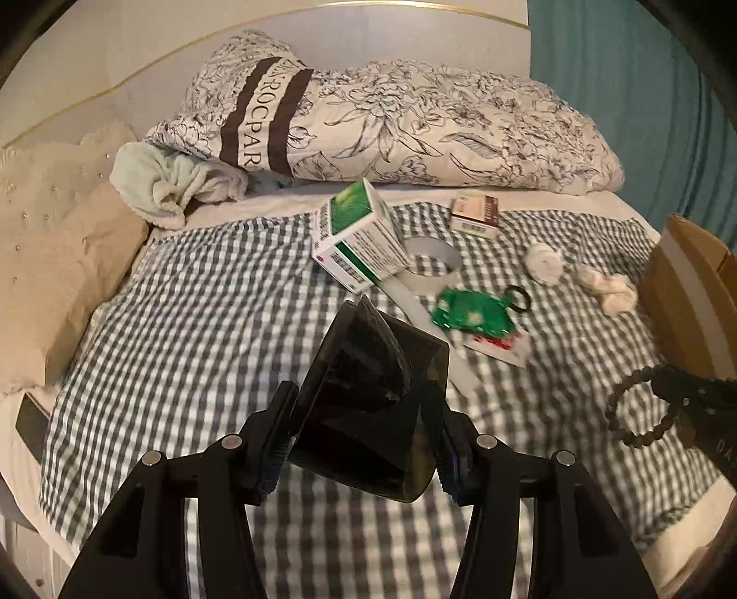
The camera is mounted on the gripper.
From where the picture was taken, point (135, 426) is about 21.3 cm away.
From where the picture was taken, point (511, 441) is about 19.0 cm away.
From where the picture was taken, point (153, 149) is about 44.1 cm away.
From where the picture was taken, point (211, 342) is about 28.6 cm away.
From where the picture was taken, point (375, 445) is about 7.7 cm away.
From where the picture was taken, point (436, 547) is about 14.4 cm away.
